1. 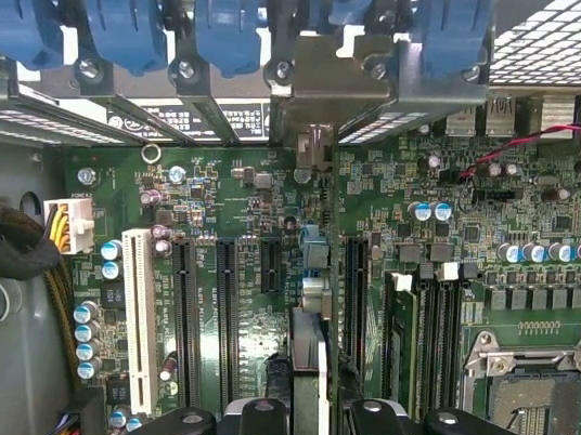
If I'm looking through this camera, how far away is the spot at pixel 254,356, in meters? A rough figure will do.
0.21m

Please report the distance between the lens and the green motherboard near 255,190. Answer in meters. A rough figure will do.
0.20m

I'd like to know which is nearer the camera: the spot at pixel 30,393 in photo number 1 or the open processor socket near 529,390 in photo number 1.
the spot at pixel 30,393 in photo number 1

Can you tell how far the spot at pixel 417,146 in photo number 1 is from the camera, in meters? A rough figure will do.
0.20m

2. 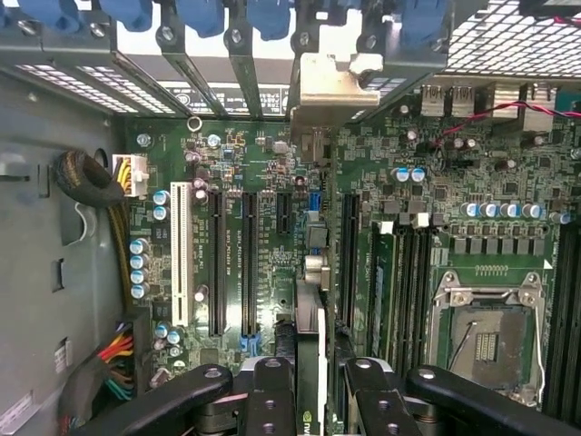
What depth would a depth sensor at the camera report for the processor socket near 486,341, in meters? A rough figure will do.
0.23m

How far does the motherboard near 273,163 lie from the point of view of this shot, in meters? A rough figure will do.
0.22m

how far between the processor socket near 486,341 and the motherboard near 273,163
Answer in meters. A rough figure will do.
0.18m

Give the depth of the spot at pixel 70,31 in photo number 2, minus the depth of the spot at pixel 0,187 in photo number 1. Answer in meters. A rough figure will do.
-0.06m

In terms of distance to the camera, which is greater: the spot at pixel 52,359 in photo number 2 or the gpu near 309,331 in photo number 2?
the spot at pixel 52,359 in photo number 2

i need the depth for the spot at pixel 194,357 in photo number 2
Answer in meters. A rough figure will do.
0.23m

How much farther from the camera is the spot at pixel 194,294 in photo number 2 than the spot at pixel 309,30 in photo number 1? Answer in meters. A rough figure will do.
0.13m

